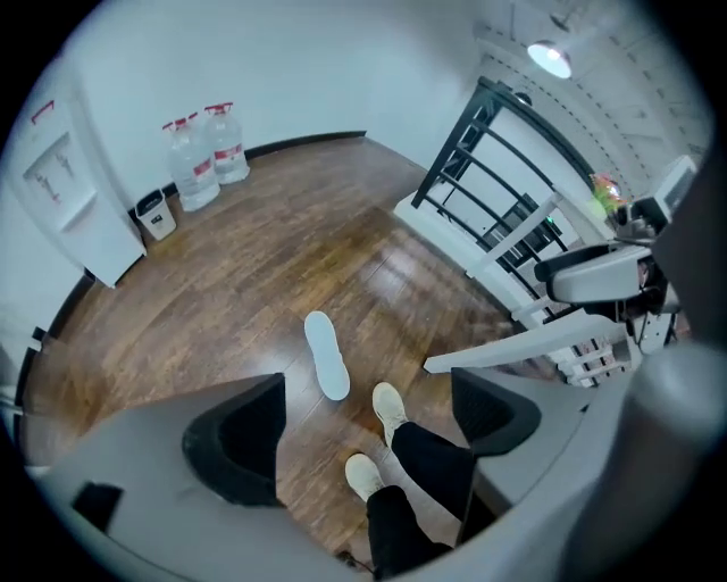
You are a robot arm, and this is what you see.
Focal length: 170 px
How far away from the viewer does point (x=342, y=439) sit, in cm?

50.5 centimeters

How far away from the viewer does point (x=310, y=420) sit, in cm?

51.8 centimeters

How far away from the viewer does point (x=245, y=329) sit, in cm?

60.8 centimeters

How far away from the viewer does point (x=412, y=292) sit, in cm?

82.8 centimeters

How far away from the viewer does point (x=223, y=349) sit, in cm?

55.3 centimeters

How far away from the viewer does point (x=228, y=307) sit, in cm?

62.6 centimeters

